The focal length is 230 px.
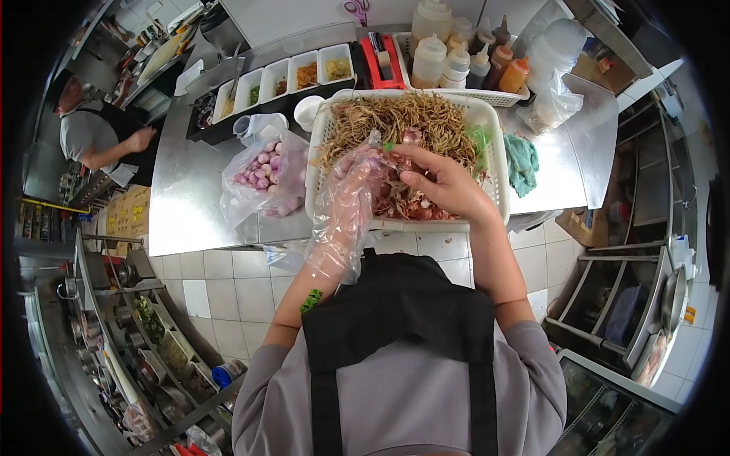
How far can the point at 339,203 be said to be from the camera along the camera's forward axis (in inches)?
11.55

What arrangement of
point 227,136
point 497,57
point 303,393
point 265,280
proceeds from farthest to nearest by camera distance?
point 265,280, point 227,136, point 497,57, point 303,393

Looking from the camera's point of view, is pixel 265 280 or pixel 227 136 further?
pixel 265 280

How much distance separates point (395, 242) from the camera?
50.31 inches

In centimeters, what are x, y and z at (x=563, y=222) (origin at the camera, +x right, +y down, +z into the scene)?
(121.4, -7.2, 107.7)

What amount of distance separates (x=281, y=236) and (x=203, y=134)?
36.4 centimetres

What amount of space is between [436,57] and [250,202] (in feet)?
1.437

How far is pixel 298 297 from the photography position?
1.116 feet

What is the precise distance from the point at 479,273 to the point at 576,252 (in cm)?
134.8

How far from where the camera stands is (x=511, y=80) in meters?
0.364

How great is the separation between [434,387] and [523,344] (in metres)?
0.131

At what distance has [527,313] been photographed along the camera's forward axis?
0.974 feet

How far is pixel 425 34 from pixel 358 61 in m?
0.161

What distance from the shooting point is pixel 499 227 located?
0.887 ft

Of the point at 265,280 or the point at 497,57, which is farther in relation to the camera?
the point at 265,280

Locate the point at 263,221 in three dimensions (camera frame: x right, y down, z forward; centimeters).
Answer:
(-23.7, -2.8, 48.5)

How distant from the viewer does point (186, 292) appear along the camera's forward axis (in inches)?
54.19

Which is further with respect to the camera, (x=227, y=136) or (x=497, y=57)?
(x=227, y=136)

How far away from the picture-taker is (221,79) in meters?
0.468

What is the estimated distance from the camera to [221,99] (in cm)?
44.8

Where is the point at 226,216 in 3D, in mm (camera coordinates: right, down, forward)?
(-226, -27, 320)

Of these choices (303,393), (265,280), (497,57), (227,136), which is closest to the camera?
(303,393)

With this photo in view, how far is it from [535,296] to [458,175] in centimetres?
134.0
